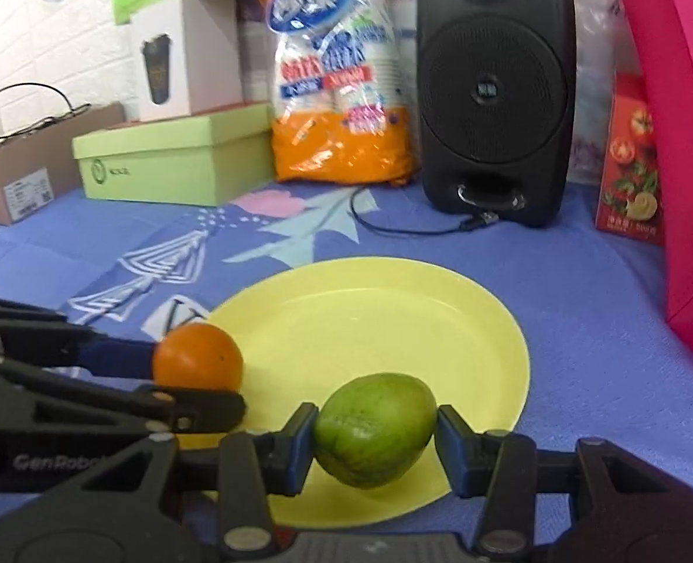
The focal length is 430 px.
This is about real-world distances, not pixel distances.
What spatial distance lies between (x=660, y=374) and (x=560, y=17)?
0.799 ft

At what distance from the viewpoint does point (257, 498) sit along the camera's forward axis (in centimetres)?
6.6

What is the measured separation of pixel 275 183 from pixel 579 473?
0.424 meters

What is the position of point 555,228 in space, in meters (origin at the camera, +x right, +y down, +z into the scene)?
(0.166, -0.045, 0.320)

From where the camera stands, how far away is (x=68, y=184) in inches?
22.87

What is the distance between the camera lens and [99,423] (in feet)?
0.337

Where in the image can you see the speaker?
(496,78)

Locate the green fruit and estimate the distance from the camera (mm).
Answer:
(374, 428), 115 mm

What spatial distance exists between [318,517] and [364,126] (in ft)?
1.123

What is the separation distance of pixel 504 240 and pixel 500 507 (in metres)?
0.275

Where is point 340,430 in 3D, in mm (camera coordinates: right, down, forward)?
(-2, 41, 117)

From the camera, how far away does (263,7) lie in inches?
17.96

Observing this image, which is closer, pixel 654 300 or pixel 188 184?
pixel 654 300

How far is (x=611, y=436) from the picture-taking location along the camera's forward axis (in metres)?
0.165

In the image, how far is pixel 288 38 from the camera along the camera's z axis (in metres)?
0.385

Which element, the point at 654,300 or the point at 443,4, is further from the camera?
the point at 443,4

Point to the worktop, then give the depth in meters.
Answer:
[604,313], 0.230 meters

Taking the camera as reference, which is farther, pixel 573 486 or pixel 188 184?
pixel 188 184

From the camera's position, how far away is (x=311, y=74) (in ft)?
1.289

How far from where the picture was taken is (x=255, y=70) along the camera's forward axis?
0.506m
